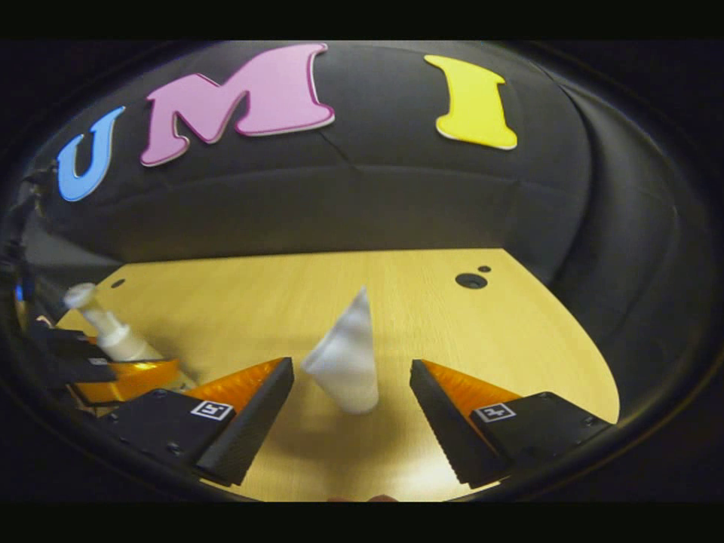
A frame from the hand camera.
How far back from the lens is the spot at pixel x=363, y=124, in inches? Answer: It's 11.6 inches away.
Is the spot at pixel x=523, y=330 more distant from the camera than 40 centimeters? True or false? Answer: false
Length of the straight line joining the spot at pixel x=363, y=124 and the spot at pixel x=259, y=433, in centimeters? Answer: Roughly 42.8 centimeters.
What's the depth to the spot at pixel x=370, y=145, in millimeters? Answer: I'd say 325 millimeters.
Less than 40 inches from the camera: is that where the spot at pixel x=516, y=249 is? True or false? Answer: true
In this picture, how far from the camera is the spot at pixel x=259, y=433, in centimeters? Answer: 6.7 centimeters, roughly.
